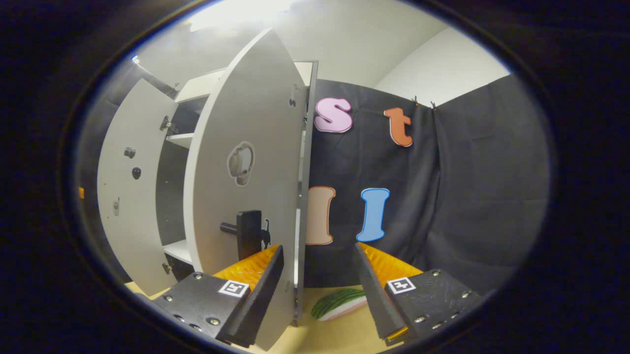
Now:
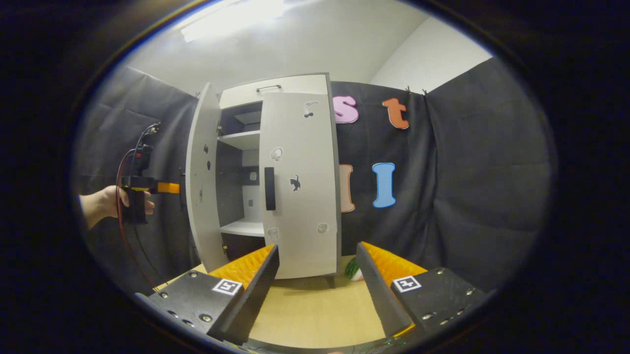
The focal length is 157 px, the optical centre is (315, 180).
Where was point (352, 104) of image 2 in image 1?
[346, 109]
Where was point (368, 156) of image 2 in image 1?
[358, 178]
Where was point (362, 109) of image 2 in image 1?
[357, 117]
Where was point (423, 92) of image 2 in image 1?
[431, 105]
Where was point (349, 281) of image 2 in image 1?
[315, 321]
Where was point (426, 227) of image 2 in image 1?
[415, 262]
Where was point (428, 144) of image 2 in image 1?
[432, 168]
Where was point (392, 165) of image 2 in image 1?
[386, 191]
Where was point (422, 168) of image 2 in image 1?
[421, 197]
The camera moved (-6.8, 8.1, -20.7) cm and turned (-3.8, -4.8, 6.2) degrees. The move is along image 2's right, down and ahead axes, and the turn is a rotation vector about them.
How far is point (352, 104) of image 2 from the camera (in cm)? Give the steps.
In image 1: (346, 109)
Lens distortion: too large to triangulate
Depth by eye ≈ 91.0 cm
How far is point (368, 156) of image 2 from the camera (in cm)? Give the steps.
In image 1: (358, 178)
Lens distortion: small
Without the rotation = (358, 178) rotated by (3.8, 4.8, -6.2) degrees = (372, 162)
Disparity in y = 162 - 156 = 6 px, too small to triangulate
Depth by eye ≈ 91.7 cm
